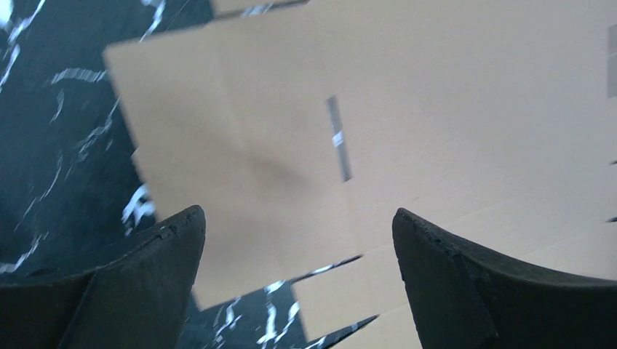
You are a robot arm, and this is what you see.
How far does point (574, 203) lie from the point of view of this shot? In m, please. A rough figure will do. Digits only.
0.29
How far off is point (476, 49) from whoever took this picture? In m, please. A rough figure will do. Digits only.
0.23
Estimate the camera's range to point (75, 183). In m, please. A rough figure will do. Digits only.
0.19
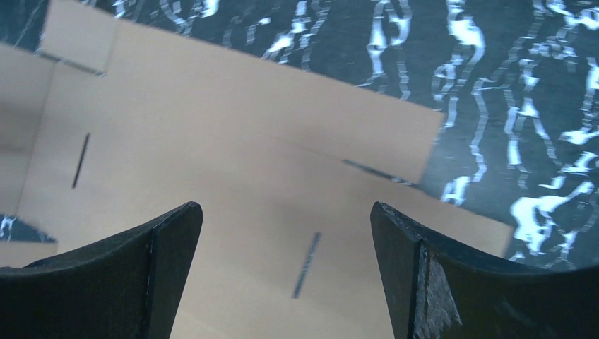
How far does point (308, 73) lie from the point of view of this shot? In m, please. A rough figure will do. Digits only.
0.25
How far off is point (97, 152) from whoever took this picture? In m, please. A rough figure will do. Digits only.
0.31
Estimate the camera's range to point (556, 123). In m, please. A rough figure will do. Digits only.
0.21
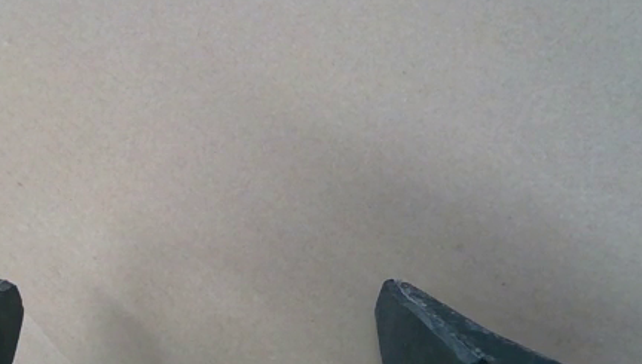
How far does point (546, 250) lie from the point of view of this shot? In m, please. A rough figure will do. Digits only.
0.15
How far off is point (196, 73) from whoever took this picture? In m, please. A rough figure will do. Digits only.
0.19
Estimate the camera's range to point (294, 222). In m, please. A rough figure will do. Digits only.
0.17
